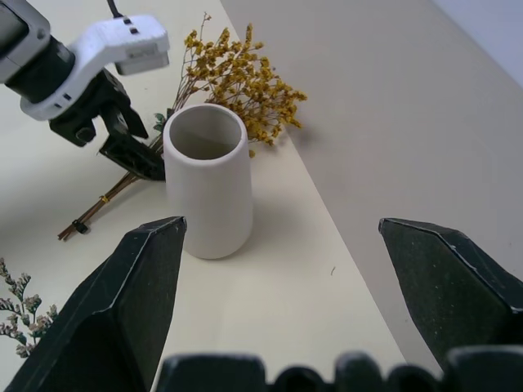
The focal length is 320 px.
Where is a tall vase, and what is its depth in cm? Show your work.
Location: (206, 144)
Endpoints: (167, 185), (250, 177)
Size in pixels = √((250 - 167)² + (185 - 177)²) = 83 px
Actual size ≈ 6.4 cm
Depth = focal length × actual size / size in pixels = 320 × 6.4 / 83 = 24.7 cm
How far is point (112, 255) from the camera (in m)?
0.069
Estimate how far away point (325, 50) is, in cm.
50.7
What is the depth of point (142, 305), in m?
0.068
